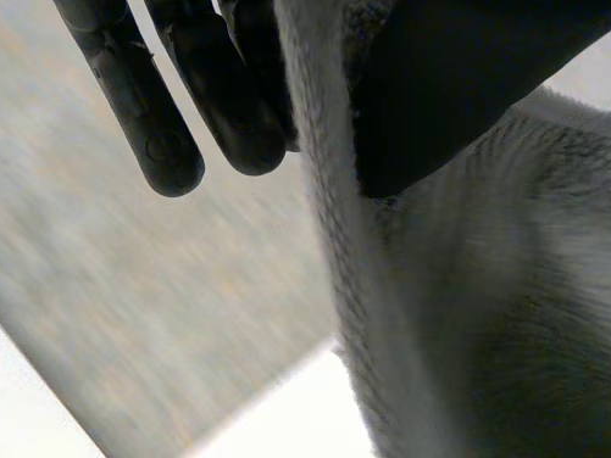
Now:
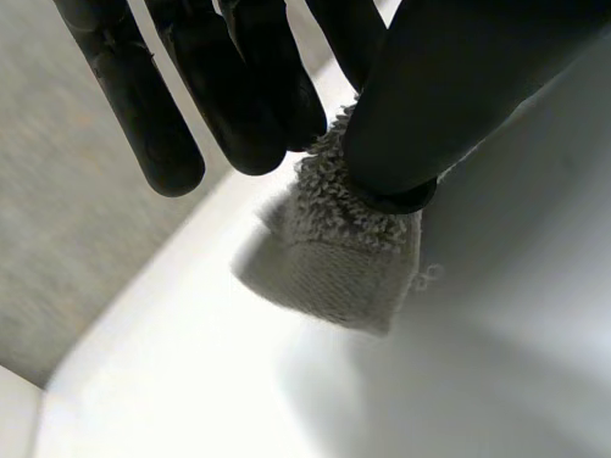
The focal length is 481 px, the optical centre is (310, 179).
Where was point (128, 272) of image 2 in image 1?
[240, 398]
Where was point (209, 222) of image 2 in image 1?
[325, 375]
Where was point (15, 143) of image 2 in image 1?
[169, 258]
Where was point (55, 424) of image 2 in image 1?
out of view
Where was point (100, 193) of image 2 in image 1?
[231, 316]
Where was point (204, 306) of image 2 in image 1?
out of view
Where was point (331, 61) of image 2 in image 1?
hidden
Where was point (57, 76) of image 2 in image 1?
[216, 204]
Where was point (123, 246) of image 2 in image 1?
[241, 372]
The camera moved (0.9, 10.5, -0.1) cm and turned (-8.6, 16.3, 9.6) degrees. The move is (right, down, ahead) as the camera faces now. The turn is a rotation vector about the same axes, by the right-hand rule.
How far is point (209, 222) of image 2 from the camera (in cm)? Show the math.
Same point in image 1: (325, 375)
Lens distortion: small
Without the rotation = (325, 375) rotated by (8.6, -16.3, -9.6) degrees = (215, 305)
Disparity in y = 305 − 222 = 83 px
Pixels from centre = 305 − 179 = 126 px
Depth = (focal length × move down − pixels from centre × move ahead) ÷ disparity = (481 × 10.5 − 126 × (-0.1)) ÷ 83 = (5050.5 − (-12.6)) ÷ 83 = 5063.1 ÷ 83 = 61.0 cm
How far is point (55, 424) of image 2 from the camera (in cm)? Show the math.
Same point in image 1: out of view, so can't triangulate
Depth ≈ 47.9 cm
